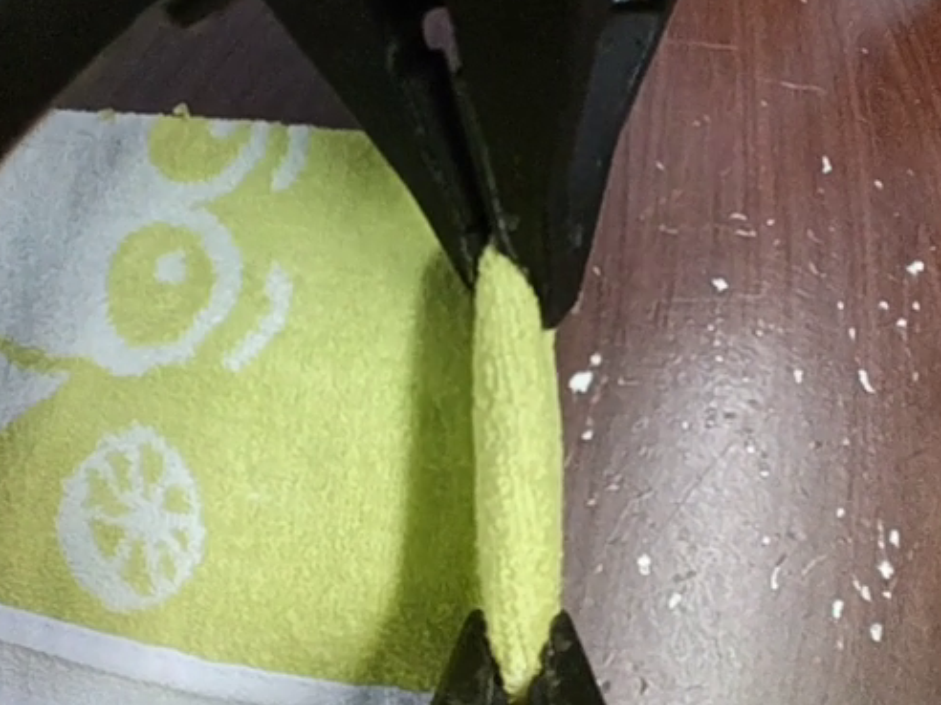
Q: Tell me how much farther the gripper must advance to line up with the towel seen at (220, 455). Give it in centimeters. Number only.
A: 2.3
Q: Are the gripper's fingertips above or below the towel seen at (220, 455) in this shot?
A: below
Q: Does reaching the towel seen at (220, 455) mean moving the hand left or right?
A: left
